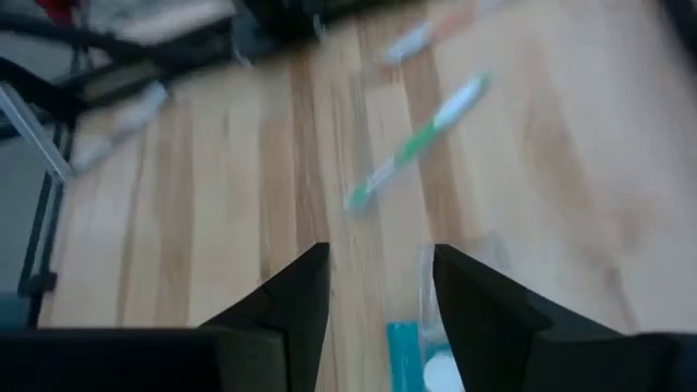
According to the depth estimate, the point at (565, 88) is 31.5 cm from the camera.
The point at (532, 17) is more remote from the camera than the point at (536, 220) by 5.6 cm.
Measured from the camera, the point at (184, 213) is 41.8 cm away.
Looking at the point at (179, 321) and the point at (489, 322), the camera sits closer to the point at (489, 322).
